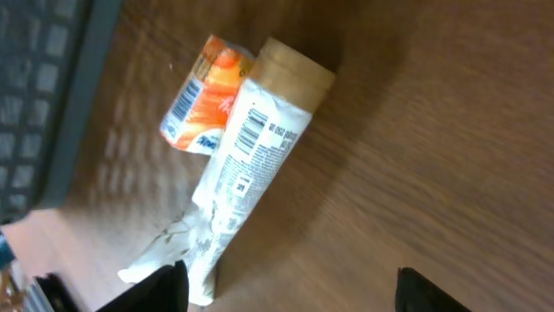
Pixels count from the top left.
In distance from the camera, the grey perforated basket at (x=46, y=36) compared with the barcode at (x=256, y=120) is farther.
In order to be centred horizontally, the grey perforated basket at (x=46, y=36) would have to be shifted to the right.
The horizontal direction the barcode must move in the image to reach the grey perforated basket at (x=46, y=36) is left.
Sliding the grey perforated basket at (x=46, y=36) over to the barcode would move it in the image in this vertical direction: down.
